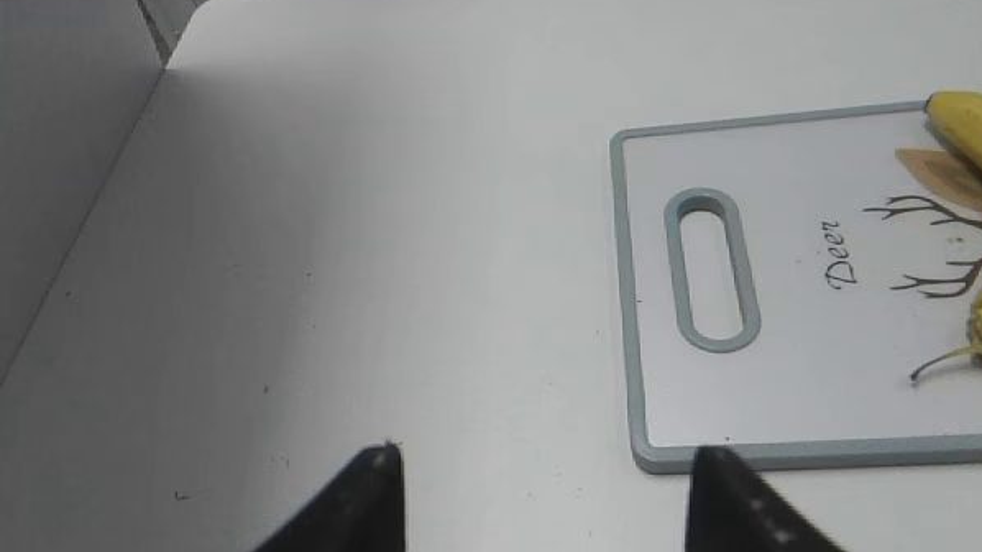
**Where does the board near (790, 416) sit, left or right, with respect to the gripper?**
That's right.

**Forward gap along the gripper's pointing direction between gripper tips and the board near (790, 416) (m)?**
Estimated 0.215 m.

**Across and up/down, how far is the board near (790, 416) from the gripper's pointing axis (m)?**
The gripper should go 0.113 m to the right and 0.109 m down.

